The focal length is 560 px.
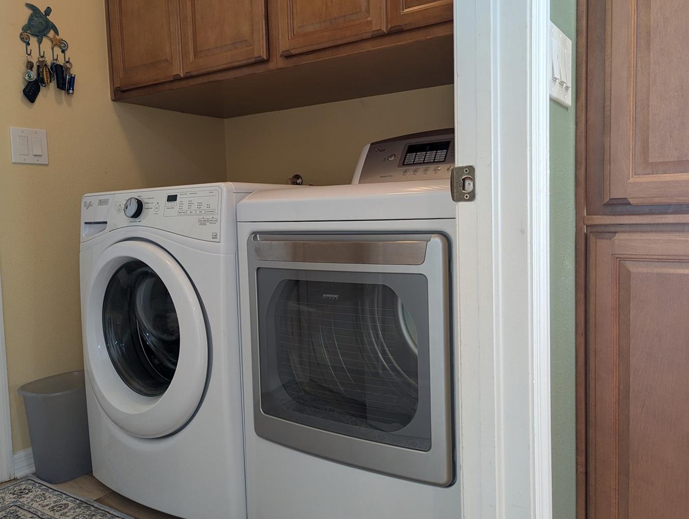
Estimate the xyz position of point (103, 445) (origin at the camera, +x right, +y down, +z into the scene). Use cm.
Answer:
(-78, 60, 183)

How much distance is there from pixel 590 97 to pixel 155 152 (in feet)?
6.26

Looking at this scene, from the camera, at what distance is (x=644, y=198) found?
1.10 metres

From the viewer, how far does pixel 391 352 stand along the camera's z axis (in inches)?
49.4

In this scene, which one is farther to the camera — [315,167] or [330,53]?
[315,167]

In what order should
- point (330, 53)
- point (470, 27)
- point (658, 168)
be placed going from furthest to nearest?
point (330, 53) > point (658, 168) > point (470, 27)

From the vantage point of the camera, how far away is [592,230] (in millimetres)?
1154

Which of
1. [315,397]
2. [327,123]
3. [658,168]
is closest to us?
[658,168]

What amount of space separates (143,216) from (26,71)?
0.83m

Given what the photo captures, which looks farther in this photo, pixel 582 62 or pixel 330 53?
pixel 330 53

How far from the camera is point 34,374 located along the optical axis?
208cm

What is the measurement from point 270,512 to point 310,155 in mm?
1465

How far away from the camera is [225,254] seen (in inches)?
59.1

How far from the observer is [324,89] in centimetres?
213

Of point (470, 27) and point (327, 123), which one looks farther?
point (327, 123)

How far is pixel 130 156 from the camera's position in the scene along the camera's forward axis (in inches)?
94.5

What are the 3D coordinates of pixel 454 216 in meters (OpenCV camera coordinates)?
(0.22, -0.09, 1.13)

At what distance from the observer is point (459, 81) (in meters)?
0.91

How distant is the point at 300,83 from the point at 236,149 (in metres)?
0.80

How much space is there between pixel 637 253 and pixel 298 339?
2.59 ft

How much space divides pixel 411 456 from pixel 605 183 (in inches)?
27.5

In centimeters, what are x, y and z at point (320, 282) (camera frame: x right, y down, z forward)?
(-6, 6, 136)

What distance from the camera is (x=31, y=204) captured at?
206 centimetres
